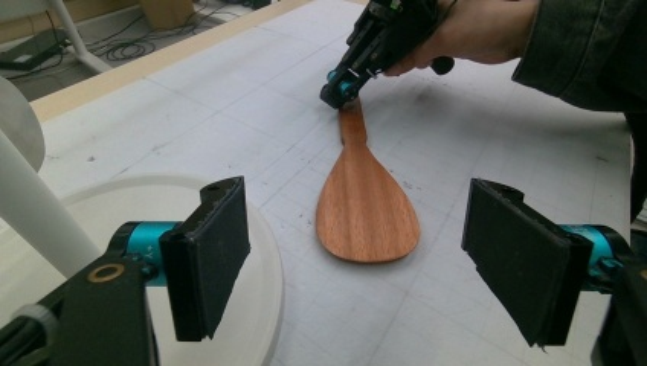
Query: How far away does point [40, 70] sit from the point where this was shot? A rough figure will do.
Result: Depth: 1.65 metres.
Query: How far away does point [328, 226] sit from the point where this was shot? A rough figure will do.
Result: Depth: 0.24 metres.
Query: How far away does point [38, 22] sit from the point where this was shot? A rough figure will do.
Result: Depth: 1.83 metres.
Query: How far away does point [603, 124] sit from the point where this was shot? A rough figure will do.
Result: Depth: 0.36 metres.
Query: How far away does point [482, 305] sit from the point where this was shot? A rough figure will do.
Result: Depth: 0.21 metres.
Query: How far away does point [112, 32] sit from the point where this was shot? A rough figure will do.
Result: Depth: 2.01 metres.
